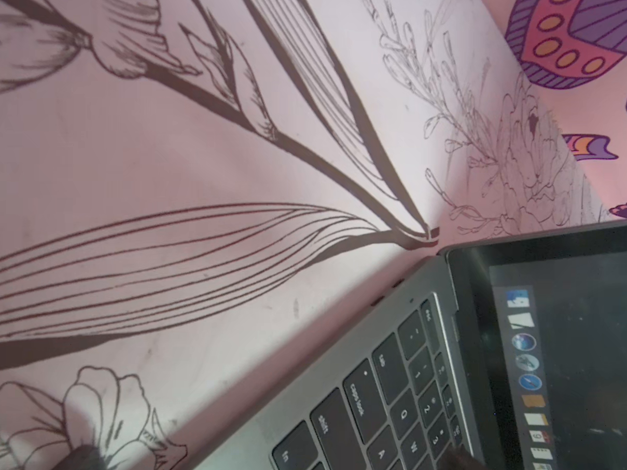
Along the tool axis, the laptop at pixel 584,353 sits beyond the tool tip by 0.062 m.
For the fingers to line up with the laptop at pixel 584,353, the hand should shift 0.140 m right.
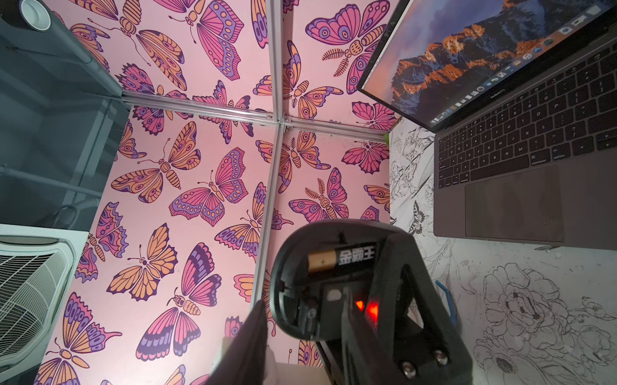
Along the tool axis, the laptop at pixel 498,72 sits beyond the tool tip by 0.291 m.
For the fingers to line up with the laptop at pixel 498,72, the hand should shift 0.281 m right.
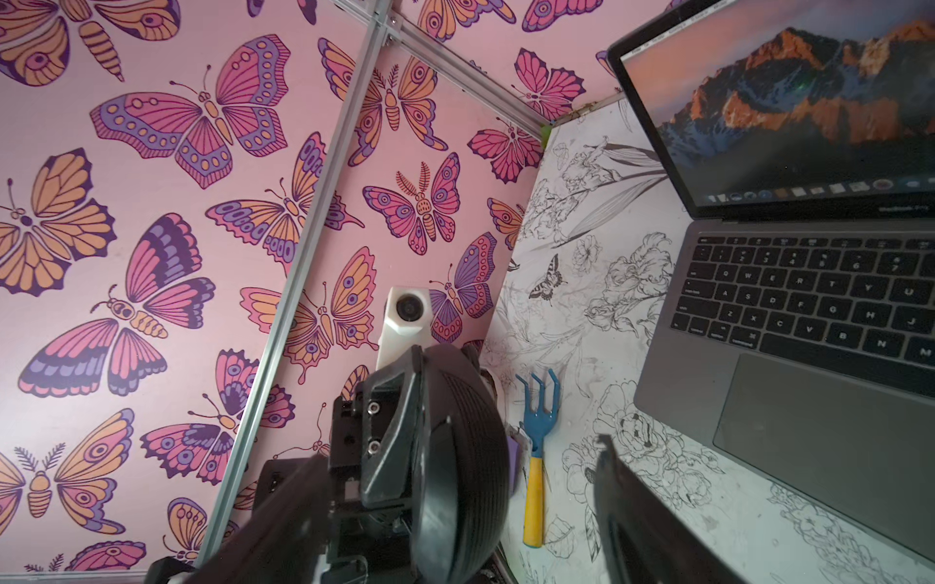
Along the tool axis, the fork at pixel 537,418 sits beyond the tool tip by 0.303 m.
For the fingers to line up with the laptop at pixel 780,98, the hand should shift 0.233 m right.
